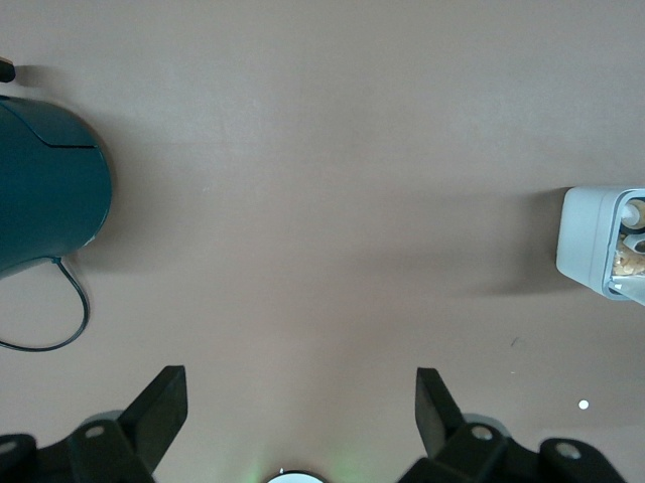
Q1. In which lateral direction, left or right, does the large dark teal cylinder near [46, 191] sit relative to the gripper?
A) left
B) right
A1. A)

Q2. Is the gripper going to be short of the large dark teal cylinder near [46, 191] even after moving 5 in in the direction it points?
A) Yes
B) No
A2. A)

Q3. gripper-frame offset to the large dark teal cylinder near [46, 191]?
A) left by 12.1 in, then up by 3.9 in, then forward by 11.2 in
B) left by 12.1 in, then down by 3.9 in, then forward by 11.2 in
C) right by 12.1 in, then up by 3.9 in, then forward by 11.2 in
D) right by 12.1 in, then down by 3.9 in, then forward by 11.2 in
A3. A)

